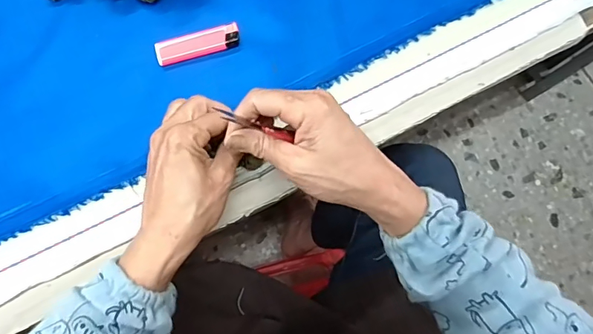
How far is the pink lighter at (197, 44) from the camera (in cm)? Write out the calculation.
Opposite edges: (156, 56), (239, 33)
Physical size ≈ 8.2 cm
Size in pixels = sqrt((239 - 156)^2 + (56 - 33)^2) = 86 px
Focal length ≈ 440 px
Distance = focal length * physical size / size in pixels = 440 * 8.2 / 86 = 42.0 cm
